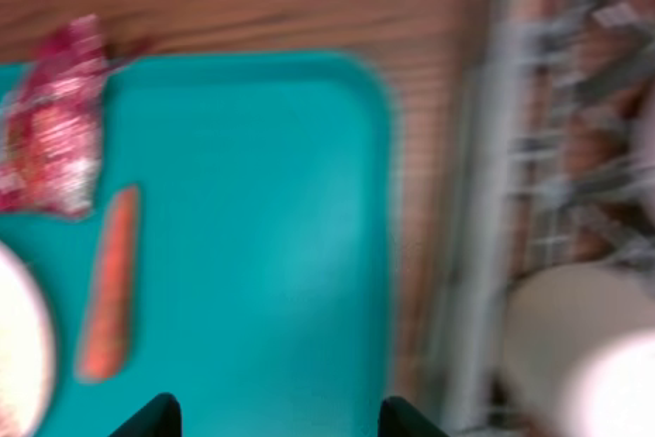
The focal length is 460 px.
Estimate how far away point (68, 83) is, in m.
0.30
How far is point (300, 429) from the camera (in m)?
0.29
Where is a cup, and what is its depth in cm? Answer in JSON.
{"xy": [634, 381], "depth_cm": 14.3}
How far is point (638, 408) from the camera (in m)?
0.14
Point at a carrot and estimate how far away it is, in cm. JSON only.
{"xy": [109, 284], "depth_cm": 29.9}
